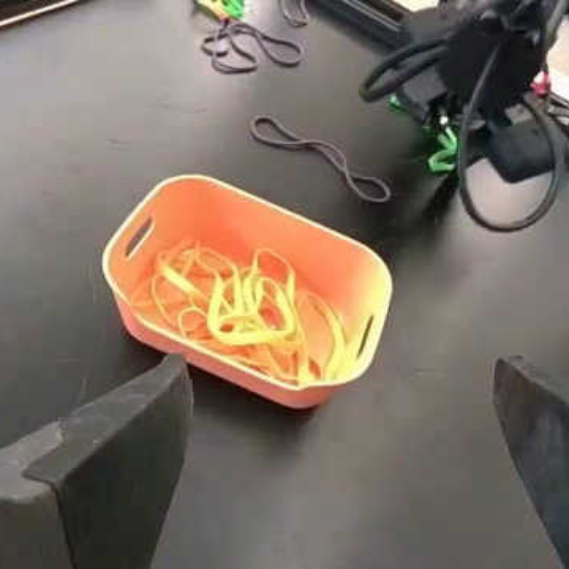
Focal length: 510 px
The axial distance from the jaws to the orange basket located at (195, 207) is 232 mm.
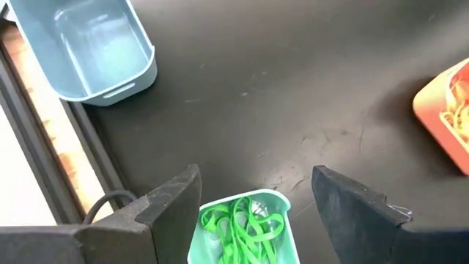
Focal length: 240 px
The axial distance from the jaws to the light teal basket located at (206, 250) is 98 mm.
